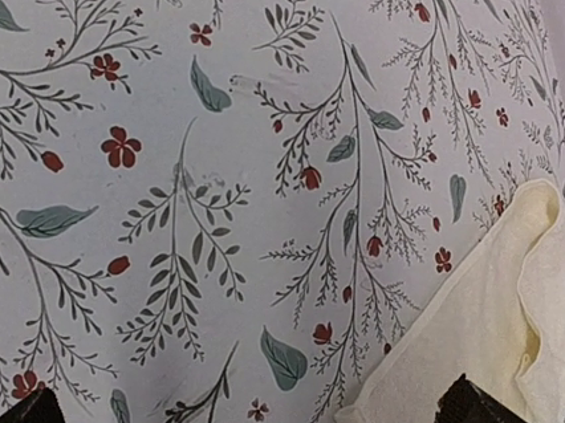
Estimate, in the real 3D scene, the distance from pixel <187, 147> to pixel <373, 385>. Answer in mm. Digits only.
156
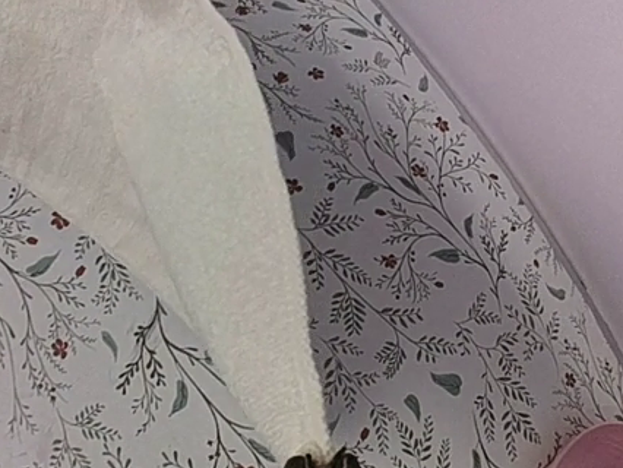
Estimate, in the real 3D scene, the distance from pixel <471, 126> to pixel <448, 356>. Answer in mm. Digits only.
264
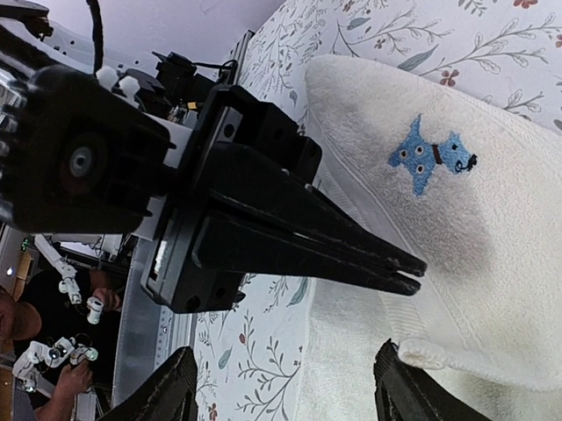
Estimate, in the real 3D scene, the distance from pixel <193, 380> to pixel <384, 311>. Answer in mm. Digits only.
95
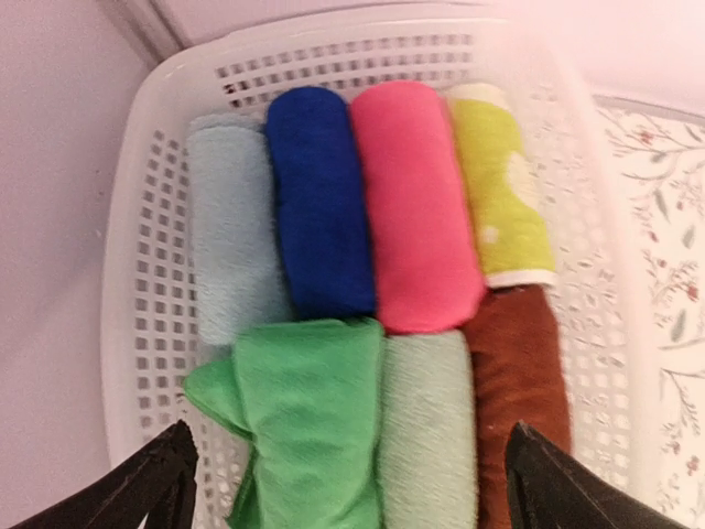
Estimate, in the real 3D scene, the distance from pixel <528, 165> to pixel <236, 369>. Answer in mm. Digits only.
193
